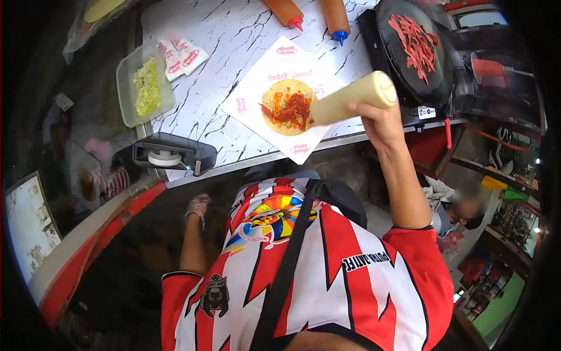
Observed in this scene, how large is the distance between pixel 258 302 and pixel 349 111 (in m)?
0.302

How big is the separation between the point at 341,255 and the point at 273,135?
319 millimetres

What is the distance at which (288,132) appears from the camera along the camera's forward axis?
0.438 meters

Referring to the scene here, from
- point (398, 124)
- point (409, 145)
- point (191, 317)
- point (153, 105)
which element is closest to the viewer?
point (191, 317)

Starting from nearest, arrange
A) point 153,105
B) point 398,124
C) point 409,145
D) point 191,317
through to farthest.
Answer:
point 191,317, point 398,124, point 153,105, point 409,145

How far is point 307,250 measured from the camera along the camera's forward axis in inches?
10.09

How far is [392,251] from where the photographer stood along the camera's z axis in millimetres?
229

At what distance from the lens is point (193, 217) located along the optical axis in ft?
1.898

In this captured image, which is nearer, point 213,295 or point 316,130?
point 213,295

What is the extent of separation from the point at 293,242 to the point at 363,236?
0.400 feet

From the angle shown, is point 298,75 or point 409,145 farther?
point 409,145

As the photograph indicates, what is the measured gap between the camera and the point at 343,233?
0.277 metres

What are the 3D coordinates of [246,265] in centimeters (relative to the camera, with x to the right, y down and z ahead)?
(-4.8, 13.1, 24.4)

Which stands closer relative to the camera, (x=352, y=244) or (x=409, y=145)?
(x=352, y=244)

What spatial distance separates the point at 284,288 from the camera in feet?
0.667

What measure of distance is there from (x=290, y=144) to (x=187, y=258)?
1.373 ft

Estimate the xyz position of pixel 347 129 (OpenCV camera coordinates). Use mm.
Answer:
(187, -133, 455)

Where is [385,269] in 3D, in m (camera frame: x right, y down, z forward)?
(0.150, 0.129, 0.195)

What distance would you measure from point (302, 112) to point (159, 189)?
0.427 m

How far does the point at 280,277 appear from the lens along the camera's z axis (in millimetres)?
223

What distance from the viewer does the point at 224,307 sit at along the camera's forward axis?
0.178 metres

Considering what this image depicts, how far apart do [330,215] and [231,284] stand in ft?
0.719

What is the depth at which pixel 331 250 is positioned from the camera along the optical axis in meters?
0.242
